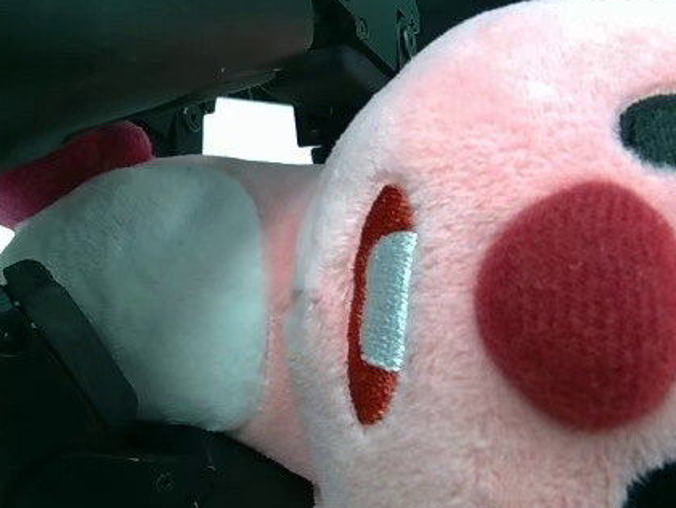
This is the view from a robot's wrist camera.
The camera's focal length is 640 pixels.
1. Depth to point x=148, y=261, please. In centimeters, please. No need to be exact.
9
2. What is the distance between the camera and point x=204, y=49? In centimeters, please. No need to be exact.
7
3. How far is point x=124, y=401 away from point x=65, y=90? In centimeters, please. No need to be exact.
4
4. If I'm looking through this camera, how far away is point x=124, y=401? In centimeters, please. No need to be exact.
9
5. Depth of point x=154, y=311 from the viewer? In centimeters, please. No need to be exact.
9
